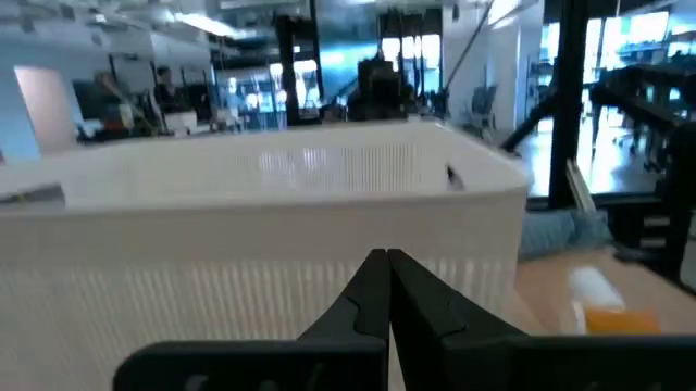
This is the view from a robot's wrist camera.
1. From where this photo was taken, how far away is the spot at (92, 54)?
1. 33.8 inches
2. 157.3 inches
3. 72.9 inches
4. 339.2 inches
2
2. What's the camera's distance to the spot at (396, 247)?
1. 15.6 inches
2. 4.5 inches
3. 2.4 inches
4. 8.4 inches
2
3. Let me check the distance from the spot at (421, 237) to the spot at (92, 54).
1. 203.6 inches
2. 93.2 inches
1
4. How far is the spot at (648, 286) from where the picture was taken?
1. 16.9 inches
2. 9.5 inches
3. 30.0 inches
1
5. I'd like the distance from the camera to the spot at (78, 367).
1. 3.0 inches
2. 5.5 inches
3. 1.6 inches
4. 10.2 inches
2
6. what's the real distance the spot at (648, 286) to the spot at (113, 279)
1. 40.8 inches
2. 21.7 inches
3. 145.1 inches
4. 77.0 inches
2
